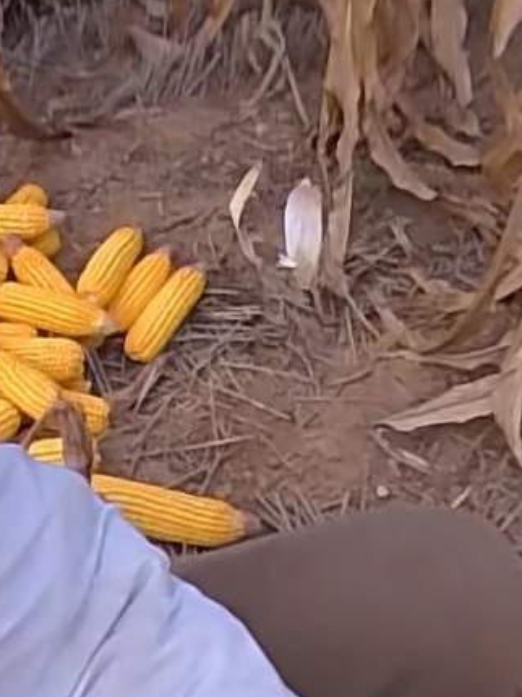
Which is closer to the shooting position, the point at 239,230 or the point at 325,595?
the point at 325,595

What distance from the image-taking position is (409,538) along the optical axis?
0.525 metres

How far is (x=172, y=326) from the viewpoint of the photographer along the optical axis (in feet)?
4.220

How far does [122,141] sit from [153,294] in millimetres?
369

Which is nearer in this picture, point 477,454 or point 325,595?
point 325,595

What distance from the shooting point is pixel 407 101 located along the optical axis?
5.289 feet

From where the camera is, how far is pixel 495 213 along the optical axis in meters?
1.473

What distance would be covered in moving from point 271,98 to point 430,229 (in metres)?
0.397

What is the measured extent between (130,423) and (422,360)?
15.58 inches

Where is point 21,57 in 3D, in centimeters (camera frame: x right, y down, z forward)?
(-48.8, -59.6, 189.8)

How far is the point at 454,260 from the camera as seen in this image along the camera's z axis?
1487 mm

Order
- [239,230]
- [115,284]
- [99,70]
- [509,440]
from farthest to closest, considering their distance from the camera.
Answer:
[99,70] > [239,230] > [115,284] > [509,440]

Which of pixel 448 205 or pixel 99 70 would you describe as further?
pixel 99 70

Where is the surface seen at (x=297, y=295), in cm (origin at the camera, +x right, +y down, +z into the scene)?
(5.1, -7.6, 137.4)

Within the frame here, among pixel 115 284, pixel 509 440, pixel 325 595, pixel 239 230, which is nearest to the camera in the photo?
pixel 325 595

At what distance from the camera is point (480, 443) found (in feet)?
3.997

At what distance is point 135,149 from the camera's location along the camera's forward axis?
5.082ft

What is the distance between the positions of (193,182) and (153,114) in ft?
0.757

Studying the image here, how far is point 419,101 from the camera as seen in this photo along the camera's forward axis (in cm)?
166.7

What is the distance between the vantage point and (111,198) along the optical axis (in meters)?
1.476

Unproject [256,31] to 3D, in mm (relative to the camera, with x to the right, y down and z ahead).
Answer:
(-7, -571, 1709)

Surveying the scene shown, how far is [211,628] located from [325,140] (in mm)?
1203

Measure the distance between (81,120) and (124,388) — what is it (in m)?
0.593
